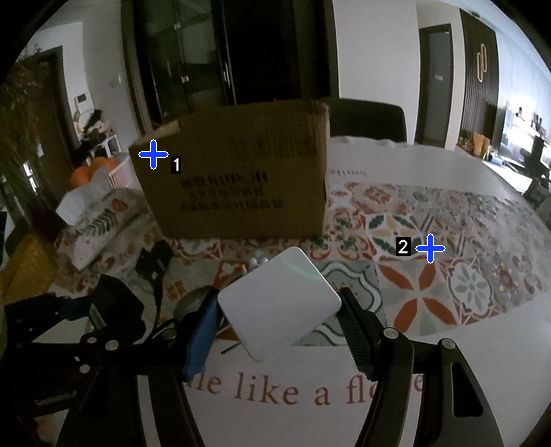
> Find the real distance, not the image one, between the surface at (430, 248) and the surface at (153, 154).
Estimated: 36.1 centimeters.
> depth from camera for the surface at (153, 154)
It's 19.4 centimeters away.
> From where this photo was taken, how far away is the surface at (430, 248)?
About 23.1 centimeters from the camera.
